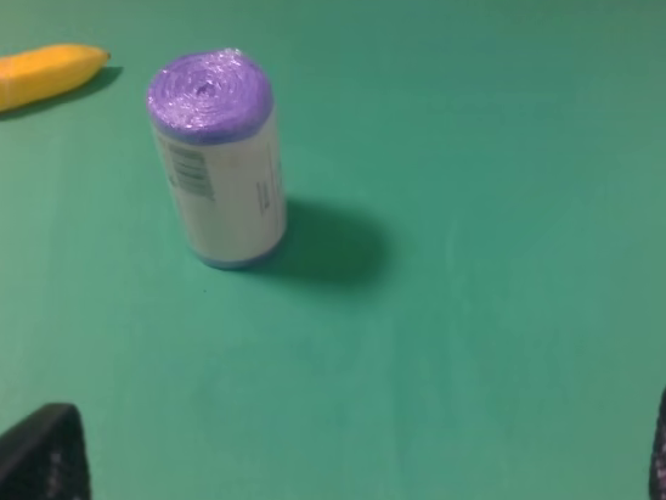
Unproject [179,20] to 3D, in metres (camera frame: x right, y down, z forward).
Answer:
(-0.130, -0.194, 0.621)

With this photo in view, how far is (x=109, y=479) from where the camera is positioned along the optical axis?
361 mm

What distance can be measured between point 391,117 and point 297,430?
0.253 m

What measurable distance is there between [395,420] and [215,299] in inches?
5.03

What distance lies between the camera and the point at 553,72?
1.844 ft

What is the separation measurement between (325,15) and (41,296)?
0.336 m

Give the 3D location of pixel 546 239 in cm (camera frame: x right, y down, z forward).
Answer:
(13.2, -0.7, 45.4)

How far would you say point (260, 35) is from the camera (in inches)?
23.78

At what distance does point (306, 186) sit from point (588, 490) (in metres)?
0.251

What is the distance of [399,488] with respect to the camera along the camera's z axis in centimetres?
35.4

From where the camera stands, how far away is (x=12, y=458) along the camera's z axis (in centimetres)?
10.0

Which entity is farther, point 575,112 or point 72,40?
point 72,40

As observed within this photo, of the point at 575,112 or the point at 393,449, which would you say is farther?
the point at 575,112

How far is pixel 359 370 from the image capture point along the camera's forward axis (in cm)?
39.7

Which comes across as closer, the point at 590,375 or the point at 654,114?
the point at 590,375

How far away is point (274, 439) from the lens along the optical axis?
372 millimetres

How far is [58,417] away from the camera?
0.112 m

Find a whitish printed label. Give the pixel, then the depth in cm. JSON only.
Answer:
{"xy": [215, 159], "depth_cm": 37.0}
